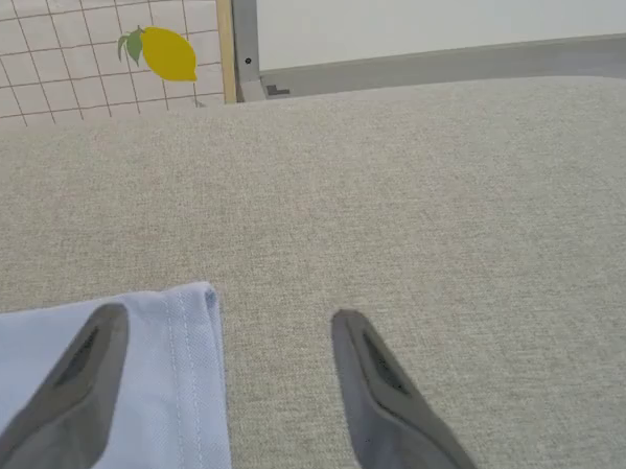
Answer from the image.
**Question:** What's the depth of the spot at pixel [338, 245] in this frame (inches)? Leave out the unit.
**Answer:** 9.5

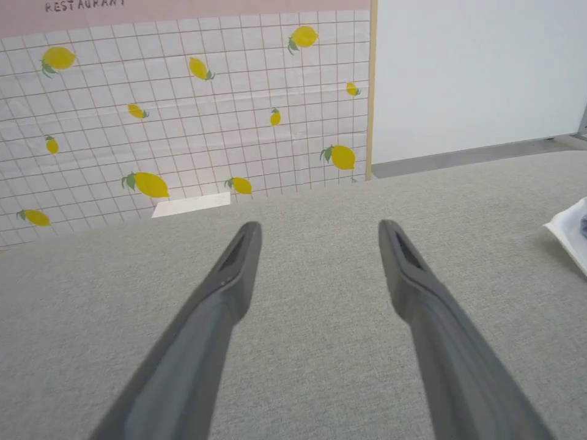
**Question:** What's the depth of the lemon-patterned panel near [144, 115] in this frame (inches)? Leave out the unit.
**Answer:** 31.3

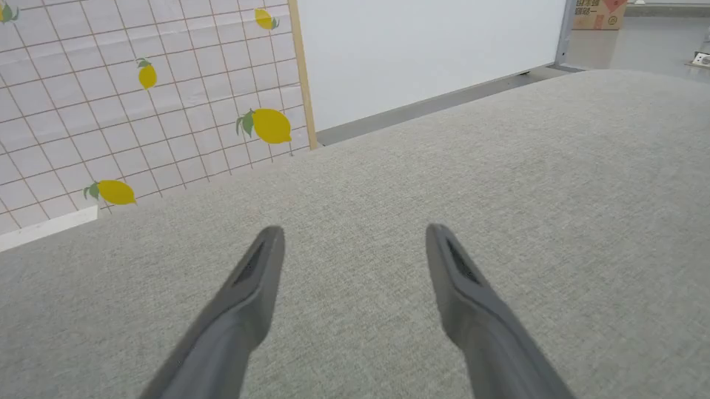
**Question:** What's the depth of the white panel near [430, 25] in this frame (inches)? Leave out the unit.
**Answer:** 43.5

